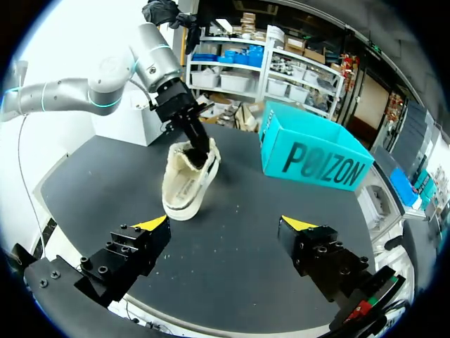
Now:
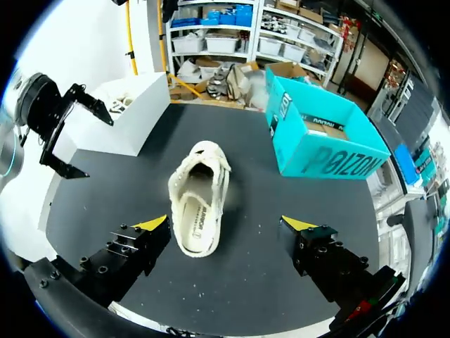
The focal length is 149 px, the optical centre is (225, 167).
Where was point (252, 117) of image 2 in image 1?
[247, 135]
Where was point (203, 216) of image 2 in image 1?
[189, 186]
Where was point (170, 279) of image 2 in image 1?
hidden
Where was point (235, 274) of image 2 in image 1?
[207, 244]
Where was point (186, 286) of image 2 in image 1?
hidden
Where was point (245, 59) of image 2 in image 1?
[253, 99]
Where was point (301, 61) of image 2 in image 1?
[305, 102]
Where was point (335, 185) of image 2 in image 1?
[319, 190]
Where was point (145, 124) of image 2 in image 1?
[159, 126]
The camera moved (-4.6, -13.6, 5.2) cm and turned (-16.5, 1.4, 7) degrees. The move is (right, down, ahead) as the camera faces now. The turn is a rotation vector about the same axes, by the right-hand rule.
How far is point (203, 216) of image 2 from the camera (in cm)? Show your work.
In image 1: (189, 186)
Lens distortion: small
With the camera's turn undone = (189, 186) rotated by (16.5, -1.4, -7) degrees = (185, 147)
Disparity in y = 147 − 216 = -69 px
Pixels from centre = 147 − 167 = -20 px
Depth = (focal length × move down − pixels from centre × move ahead) ÷ disparity = (149 × (-13.6) − (-20) × 5.2) ÷ (-69) = (-2026.4 − (-104)) ÷ (-69) = -1922.4 ÷ (-69) = 27.9 cm
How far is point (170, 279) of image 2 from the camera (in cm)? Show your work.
In image 1: hidden, so can't triangulate
Estimated depth ≈ 22.0 cm
